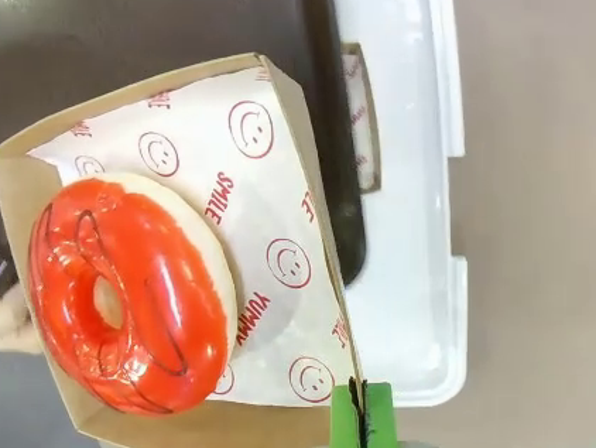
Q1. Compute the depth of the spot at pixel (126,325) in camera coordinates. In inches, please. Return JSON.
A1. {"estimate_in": 6.2}

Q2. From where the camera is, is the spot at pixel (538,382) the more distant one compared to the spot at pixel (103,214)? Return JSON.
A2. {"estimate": true}

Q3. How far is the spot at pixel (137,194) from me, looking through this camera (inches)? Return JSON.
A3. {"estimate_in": 6.2}

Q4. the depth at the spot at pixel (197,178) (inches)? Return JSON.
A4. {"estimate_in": 6.6}

